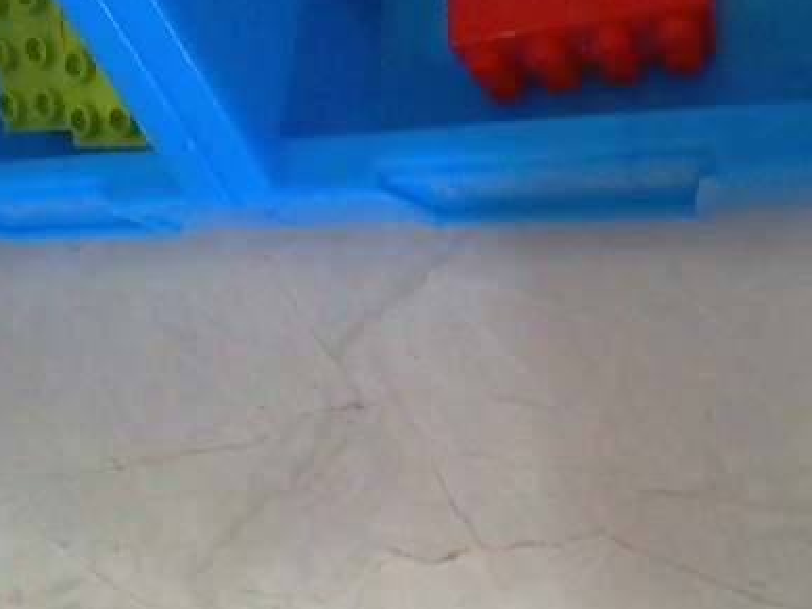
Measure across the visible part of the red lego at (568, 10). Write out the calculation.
Real size ≈ 6.2 cm
Endpoints: (448, 10), (710, 10)
Size in the image = 710 - 448 = 262 px
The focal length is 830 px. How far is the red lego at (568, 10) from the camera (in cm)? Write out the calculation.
Distance = focal length × real size / size in the image = 830 × 6.2 / 262 = 19.6 cm
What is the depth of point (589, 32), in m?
0.196
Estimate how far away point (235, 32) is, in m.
0.177
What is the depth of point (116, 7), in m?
0.158
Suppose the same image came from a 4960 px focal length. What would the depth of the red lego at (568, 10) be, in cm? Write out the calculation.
Distance = focal length × real size / size in the image = 4960 × 6.2 / 262 = 117.4 cm
